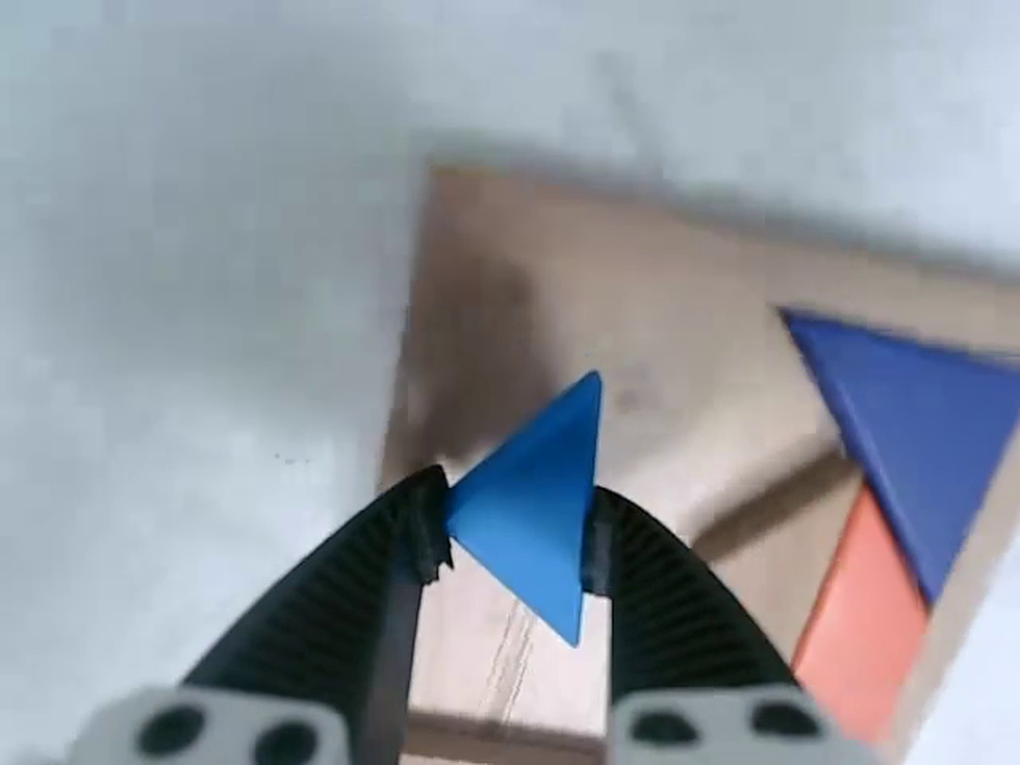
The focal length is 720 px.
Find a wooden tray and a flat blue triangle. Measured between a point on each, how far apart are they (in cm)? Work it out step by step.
Wooden tray: pixel (496, 319), depth ≈ 11.9 cm
Flat blue triangle: pixel (533, 513), depth ≈ 11.0 cm
Difference in the image plane ≈ 3.1 cm
Depth difference = 11.9 - 11.0 = 0.9 cm
Straight-line distance = sqrt(difference in the image plane^2 + depth difference^2) = sqrt(3.1^2 + 0.9^2) = 3.2 cm
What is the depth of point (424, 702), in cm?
14.7
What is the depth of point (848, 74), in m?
0.113
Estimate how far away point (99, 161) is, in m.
0.102
